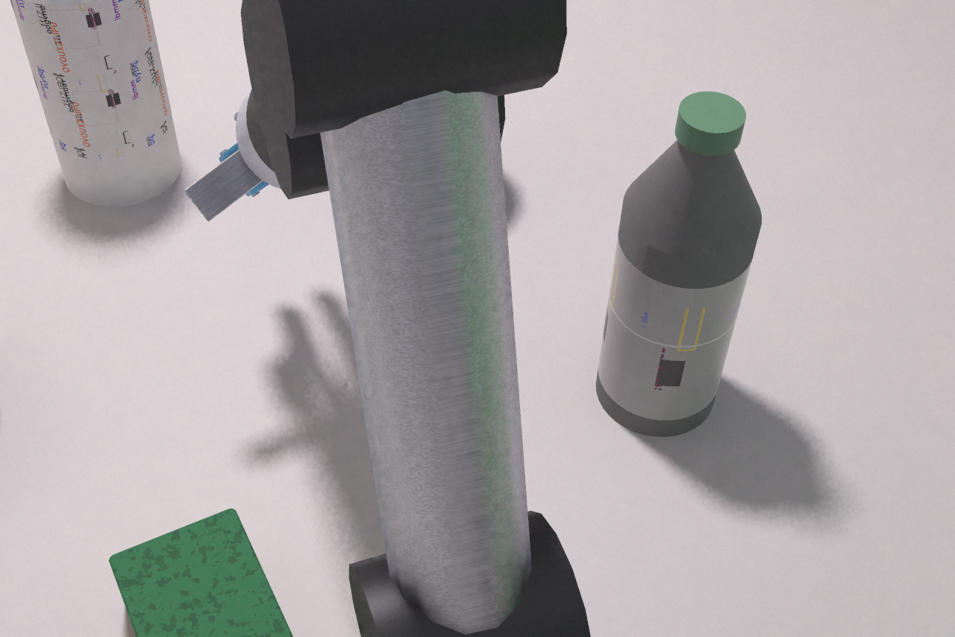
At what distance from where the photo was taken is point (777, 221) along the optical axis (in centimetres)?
78.8

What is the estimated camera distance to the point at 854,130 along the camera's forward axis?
2.801 ft

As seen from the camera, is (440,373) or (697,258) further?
(697,258)

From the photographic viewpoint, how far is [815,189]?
0.810 metres

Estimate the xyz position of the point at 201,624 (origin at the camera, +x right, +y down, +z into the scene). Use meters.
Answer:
(-0.123, 0.137, 0.544)

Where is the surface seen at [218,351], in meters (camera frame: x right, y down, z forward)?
(-0.149, 0.019, 0.704)

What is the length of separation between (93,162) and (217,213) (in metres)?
0.214

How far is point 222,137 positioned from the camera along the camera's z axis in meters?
0.833

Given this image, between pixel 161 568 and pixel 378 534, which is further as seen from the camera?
pixel 378 534

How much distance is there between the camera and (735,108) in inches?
21.57

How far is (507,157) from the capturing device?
2.709 ft

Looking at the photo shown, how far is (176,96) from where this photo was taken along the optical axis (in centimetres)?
86.2

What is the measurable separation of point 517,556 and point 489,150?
0.490 ft

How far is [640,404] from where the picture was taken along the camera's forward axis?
0.653 metres

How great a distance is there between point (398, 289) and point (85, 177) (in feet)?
1.579

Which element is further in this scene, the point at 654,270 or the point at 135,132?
the point at 135,132

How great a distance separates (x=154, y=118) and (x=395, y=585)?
43.0cm
